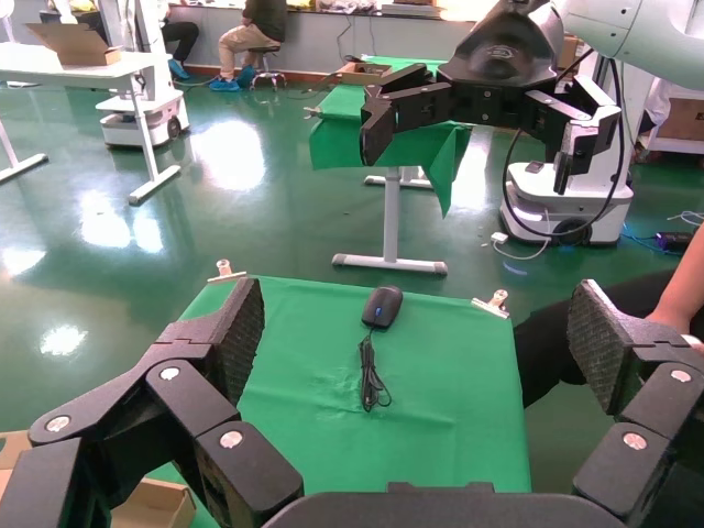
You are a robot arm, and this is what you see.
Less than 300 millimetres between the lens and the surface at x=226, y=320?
Yes
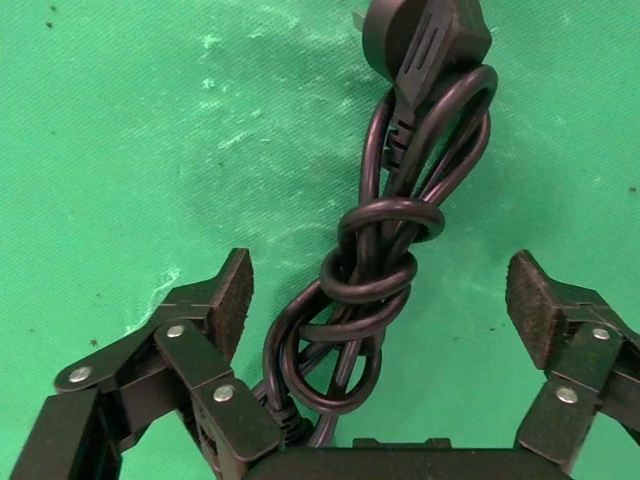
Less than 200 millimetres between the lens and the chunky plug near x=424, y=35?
Yes
